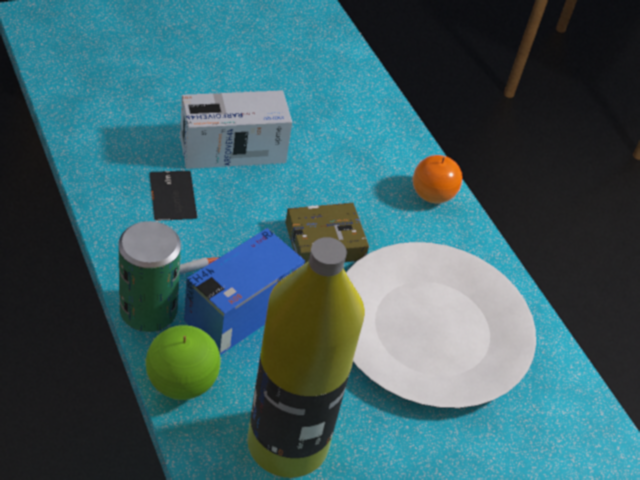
Estimate how far from the lens the plate at (441, 325) is. I need it in centimetres.
Answer: 123
In this picture, how far from the camera is the can at (149, 276)? I need it in centimetres.
Answer: 109
Quick one: depth of the box at (234, 129)? I need it in centimetres.
Answer: 131
How far into the scene is the bottle at (305, 363), counting from the camera? I need it in centimetres.
Answer: 92
In three-dimensional space, how far apart are the bottle at (305, 363) and the box at (234, 129)? I need it in centimetres.
Answer: 48
